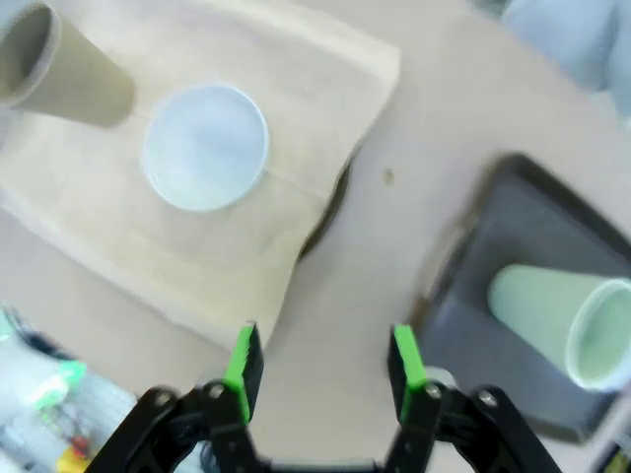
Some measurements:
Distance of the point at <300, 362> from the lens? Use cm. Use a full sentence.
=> The distance from the camera to the point at <300, 362> is 35.9 cm.
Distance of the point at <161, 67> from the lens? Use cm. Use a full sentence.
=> The distance from the camera to the point at <161, 67> is 33.8 cm.
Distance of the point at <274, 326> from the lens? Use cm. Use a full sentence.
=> The distance from the camera to the point at <274, 326> is 35.2 cm.
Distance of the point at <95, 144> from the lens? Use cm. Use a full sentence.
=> The distance from the camera to the point at <95, 144> is 35.2 cm.
